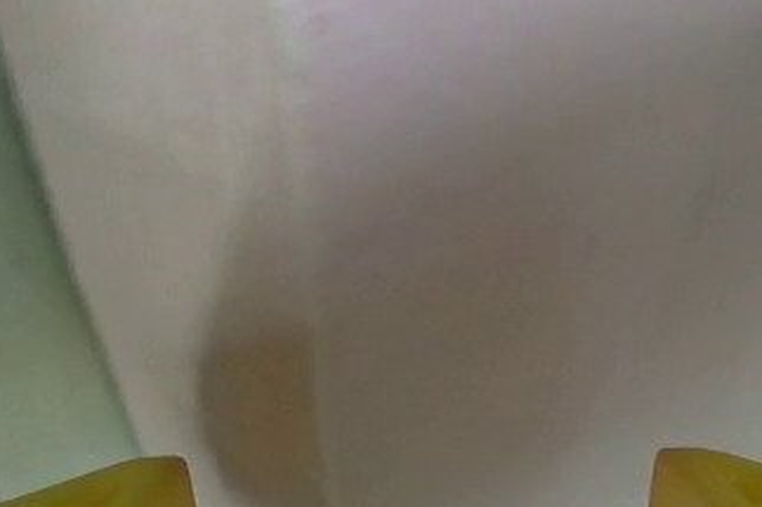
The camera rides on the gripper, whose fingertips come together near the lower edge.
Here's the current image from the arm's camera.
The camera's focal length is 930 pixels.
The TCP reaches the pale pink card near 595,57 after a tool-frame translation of 0.5 in right, 1.9 in up and 0.0 in forward.
